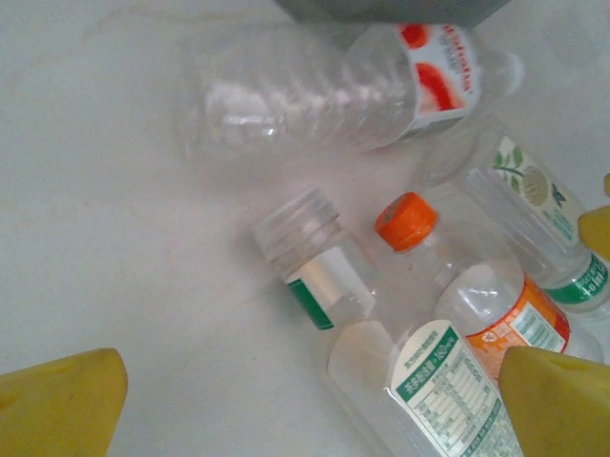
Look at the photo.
What distance is there between the spot at (10, 344) and the spot at (410, 243) in cm? Answer in JSON. -> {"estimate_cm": 19}
Say the depth of the spot at (294, 254). In cm, please. Answer in JSON. -> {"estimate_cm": 17}
i need the depth for the spot at (410, 243)
In cm, please. Answer in JSON. -> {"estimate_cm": 20}
Which is nearer to us in this shot, the spot at (10, 344) or the spot at (73, 371)? Answer in JSON. -> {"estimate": "spot at (73, 371)"}
How far back from the lens is the spot at (169, 379) in cm? Answer in JSON. -> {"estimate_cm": 17}
Checking: how far is the spot at (167, 259) from my camera right now in cm? Answer in JSON. -> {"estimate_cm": 18}
Estimate the distance that separates the spot at (167, 259) and the spot at (294, 254). In cm, please. Answer in JSON. -> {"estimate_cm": 6}
What's the distance between the spot at (316, 285) and the spot at (169, 379) in cm? Answer in JSON. -> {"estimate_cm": 8}
